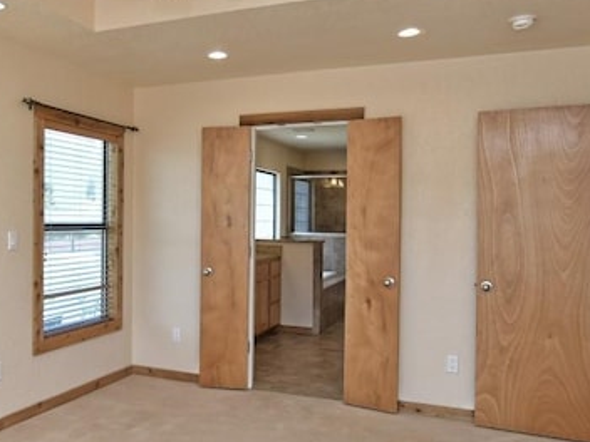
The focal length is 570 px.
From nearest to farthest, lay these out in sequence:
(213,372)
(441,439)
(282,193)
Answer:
1. (441,439)
2. (213,372)
3. (282,193)

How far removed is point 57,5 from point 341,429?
3053mm

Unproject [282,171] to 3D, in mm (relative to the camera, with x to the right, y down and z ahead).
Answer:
(-218, -731, 8423)

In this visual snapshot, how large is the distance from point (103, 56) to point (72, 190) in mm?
1016

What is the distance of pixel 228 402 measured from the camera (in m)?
4.10

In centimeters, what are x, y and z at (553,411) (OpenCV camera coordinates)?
(156, 117, 376)

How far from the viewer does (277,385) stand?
454cm

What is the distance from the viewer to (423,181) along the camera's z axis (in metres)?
4.13

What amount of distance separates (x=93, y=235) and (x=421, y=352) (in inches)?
102

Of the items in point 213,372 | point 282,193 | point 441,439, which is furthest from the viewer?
point 282,193

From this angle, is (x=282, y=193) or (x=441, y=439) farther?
(x=282, y=193)

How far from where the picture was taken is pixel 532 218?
3.79m

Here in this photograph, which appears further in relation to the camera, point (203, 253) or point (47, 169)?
point (203, 253)

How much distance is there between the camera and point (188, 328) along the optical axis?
4639 millimetres

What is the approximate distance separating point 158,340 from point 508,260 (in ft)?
9.03

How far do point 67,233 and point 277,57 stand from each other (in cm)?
198

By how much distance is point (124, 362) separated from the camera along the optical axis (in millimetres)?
4638

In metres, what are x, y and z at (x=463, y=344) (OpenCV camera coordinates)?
(1.11, 0.83, 4.05)

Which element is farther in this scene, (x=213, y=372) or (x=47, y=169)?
(x=213, y=372)

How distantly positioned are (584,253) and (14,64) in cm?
374

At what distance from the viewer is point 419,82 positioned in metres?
4.13

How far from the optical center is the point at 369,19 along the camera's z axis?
10.5ft

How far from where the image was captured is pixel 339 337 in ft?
21.0
